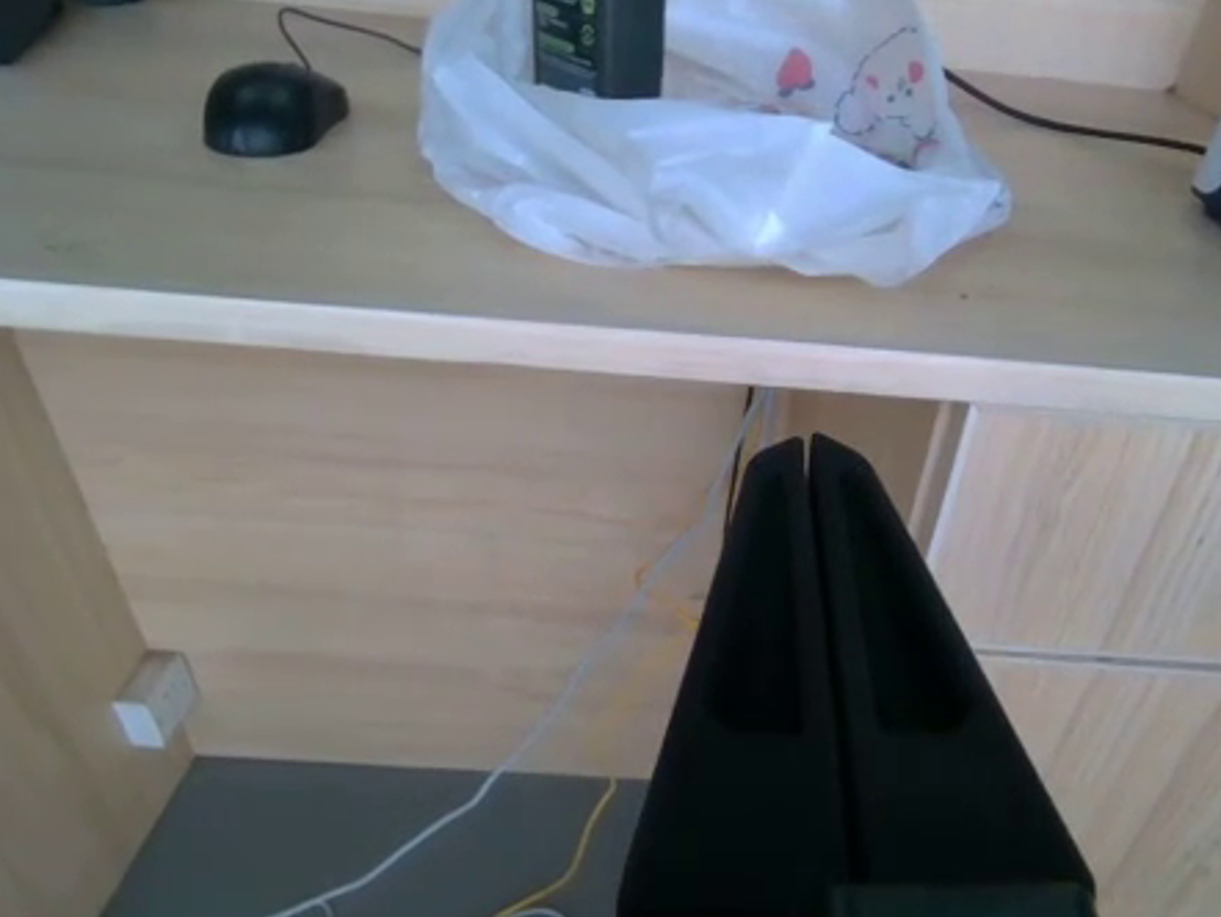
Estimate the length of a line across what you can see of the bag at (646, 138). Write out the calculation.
Actual size ≈ 24.3 cm
Edge pixels: (421, 138), (968, 138)
Size in the image = 968 - 421 = 547 px
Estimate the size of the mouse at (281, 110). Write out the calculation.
Actual size ≈ 7.0 cm
Edge pixels: (205, 110), (349, 110)
Size in the image = 349 - 205 = 144 px
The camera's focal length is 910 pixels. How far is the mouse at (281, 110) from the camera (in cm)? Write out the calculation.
Distance = focal length * actual size / size in the image = 910 * 7.0 / 144 = 44.2 cm
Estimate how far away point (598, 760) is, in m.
1.252
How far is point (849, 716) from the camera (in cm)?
7.6
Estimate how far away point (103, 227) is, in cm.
36.2
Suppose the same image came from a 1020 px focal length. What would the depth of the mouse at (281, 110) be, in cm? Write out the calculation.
Distance = focal length * actual size / size in the image = 1020 * 7.0 / 144 = 49.6 cm
